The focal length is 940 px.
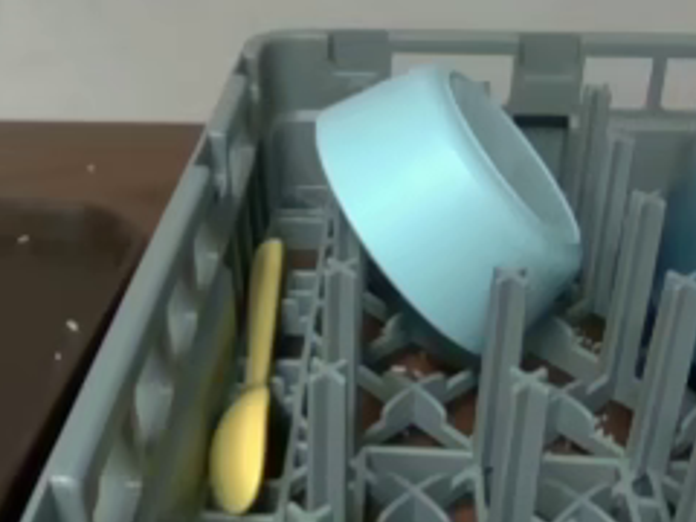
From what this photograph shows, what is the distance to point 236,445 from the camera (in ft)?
1.022

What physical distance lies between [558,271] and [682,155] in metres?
0.180

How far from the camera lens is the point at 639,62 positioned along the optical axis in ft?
1.589

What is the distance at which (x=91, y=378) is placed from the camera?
23.4 cm

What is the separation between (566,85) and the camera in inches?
18.67

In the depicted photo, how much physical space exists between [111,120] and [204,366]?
354mm

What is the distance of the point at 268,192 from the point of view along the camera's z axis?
0.468 m

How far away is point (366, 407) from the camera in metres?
0.364

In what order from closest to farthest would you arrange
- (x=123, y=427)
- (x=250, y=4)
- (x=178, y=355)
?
(x=123, y=427), (x=178, y=355), (x=250, y=4)

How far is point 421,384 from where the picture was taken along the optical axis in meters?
0.351

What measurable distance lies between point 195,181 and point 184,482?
4.13 inches

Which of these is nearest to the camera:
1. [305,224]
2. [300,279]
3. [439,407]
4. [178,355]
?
[178,355]

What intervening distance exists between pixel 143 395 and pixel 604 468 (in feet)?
0.540

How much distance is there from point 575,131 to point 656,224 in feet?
0.518

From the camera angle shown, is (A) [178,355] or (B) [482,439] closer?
(A) [178,355]

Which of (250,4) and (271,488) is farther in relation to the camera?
(250,4)

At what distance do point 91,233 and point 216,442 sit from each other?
8.21 inches

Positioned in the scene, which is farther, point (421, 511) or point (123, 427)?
point (421, 511)

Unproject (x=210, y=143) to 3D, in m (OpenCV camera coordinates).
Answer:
(-0.053, -0.045, 0.360)

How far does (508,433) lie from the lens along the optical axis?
0.825 feet

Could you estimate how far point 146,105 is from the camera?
617 millimetres

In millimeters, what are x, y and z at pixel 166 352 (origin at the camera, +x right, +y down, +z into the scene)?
(-53, 27, 274)

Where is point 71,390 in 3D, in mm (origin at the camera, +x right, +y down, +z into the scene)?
(-115, 53, 385)
